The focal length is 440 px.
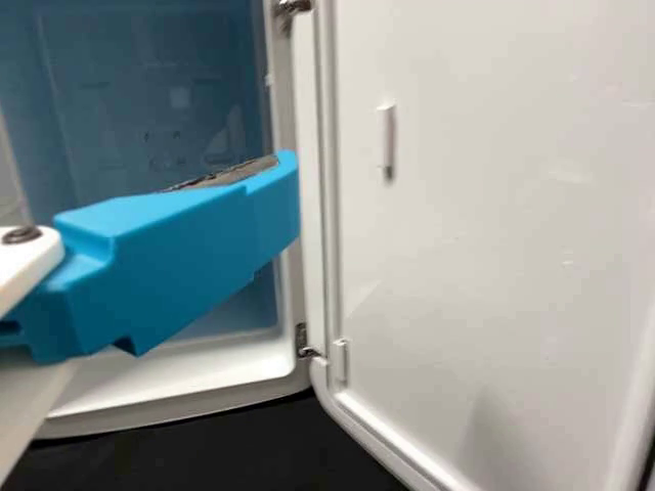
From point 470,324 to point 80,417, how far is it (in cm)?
32.1

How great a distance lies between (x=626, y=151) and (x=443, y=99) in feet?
0.282

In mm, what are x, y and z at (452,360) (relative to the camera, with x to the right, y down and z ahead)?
(76, 67, 262)

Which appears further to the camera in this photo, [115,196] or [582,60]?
[115,196]

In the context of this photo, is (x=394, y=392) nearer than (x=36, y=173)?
Yes

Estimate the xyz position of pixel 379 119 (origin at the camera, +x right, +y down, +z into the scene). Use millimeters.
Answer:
(32, -74, 259)

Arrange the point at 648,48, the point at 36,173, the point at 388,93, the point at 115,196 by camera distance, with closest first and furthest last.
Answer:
the point at 648,48, the point at 388,93, the point at 36,173, the point at 115,196

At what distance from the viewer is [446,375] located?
0.883ft

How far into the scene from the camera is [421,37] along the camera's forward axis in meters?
0.226

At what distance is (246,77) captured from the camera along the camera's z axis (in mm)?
499

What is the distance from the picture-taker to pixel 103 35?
0.457 metres

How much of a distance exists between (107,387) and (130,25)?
355mm

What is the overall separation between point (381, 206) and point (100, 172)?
36.5 centimetres

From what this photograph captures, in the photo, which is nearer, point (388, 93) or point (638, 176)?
point (638, 176)

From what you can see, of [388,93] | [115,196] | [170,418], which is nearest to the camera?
[388,93]

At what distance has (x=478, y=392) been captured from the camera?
0.253m

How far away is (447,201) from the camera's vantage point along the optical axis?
23.6cm

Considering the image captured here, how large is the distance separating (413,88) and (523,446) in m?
0.198

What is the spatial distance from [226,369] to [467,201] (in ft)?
0.920

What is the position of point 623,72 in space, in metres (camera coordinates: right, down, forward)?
(0.108, -0.063, 0.162)

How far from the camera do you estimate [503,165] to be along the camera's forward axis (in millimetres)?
207

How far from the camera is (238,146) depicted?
52.4 cm

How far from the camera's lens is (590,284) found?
0.624ft
